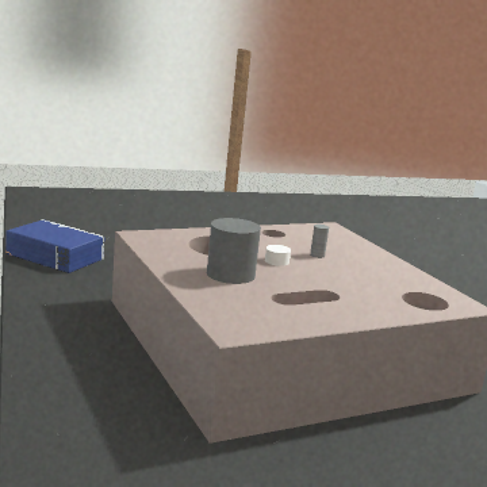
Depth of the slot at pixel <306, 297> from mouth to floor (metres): 0.008
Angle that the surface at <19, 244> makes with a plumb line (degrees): 0
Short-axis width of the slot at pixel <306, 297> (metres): 0.018
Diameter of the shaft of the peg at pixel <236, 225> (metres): 0.032
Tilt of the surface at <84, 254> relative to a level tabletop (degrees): 90
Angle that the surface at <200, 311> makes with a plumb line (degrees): 90
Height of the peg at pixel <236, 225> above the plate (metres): 0.033
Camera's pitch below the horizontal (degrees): 18
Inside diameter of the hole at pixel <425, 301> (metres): 0.029
